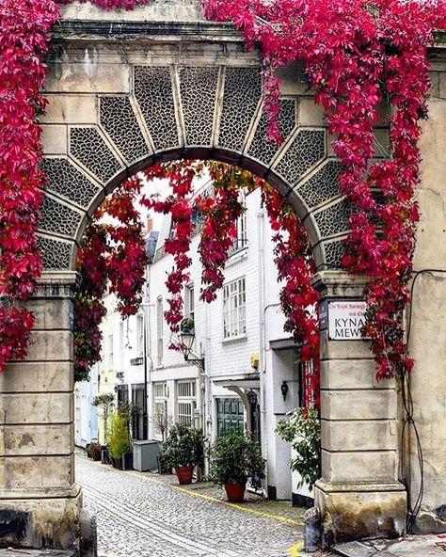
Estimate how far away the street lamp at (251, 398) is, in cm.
2282.8
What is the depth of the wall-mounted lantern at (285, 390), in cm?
2035.9
